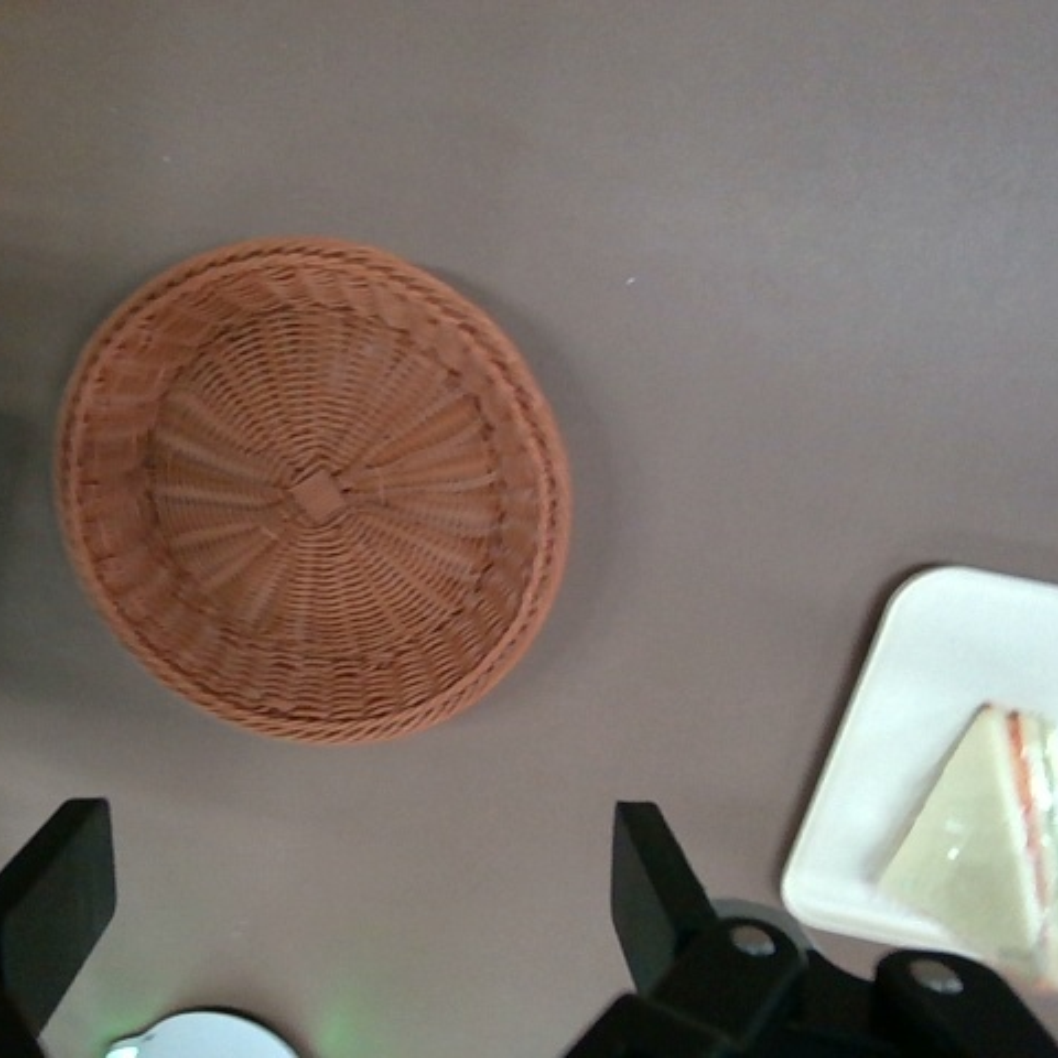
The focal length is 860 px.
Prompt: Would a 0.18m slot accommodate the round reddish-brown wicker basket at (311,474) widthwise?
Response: No

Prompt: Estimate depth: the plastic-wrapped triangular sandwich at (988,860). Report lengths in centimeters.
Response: 54.9cm

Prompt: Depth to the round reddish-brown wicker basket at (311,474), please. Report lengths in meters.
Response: 0.506m

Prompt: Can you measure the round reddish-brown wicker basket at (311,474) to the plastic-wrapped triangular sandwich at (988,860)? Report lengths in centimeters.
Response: 49.8cm

